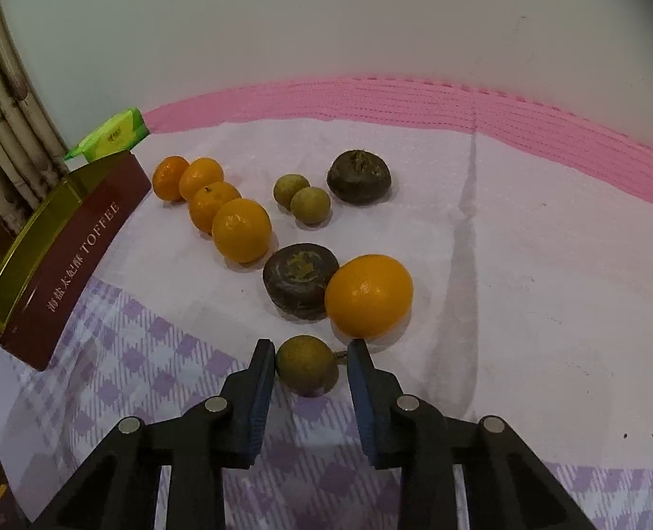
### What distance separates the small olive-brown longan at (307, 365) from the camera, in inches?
~4.4 in.

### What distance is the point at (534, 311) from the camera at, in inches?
~4.8 in.

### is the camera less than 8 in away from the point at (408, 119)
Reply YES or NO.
NO.

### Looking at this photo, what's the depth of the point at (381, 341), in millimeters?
~132 mm.

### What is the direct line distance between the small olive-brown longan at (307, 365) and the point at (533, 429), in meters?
~0.105 m.

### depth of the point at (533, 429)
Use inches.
~3.5 in.

